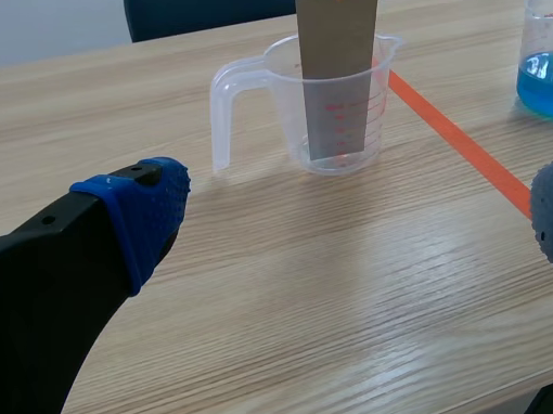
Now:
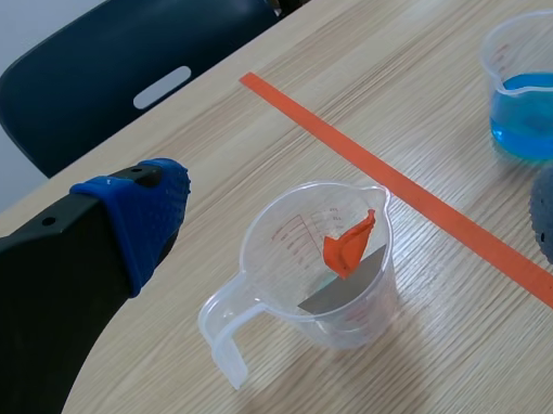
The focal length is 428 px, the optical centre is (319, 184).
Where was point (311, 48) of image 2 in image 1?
[392, 18]
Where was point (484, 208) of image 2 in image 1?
[484, 132]
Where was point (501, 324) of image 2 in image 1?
[458, 198]
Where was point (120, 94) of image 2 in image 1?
[223, 20]
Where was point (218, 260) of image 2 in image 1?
[244, 110]
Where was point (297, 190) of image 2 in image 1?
hidden
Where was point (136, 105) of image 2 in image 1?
hidden
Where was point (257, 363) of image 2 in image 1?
[239, 170]
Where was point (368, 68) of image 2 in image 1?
[432, 38]
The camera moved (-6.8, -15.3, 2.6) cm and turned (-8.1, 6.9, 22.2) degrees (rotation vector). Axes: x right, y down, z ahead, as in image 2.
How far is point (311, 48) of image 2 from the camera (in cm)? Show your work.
Same point in image 1: (392, 18)
Lens distortion: small
Without the rotation = (392, 18) rotated by (8.1, -6.9, -22.2) degrees = (260, -61)
Parallax in y = -61 - 48 = -109 px
Pixels from centre = -61 - 184 = -245 px
Depth = (focal length · move down - pixels from centre · move ahead) / parallax = (428 · (-15.3) - (-245) · 2.6) / (-109) = (-6548.4 - (-637)) / (-109) = -5911.4 / (-109) = 54.2 cm
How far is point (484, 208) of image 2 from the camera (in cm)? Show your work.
Same point in image 1: (484, 132)
Lens distortion: small
Without the rotation = (484, 132) rotated by (8.1, -6.9, -22.2) degrees = (390, 24)
Parallax in y = 24 - 208 = -184 px
Pixels from centre = 24 - 184 = -160 px
Depth = (focal length · move down - pixels from centre · move ahead) / parallax = (428 · (-15.3) - (-160) · 2.6) / (-184) = (-6548.4 - (-416)) / (-184) = -6132.4 / (-184) = 33.3 cm
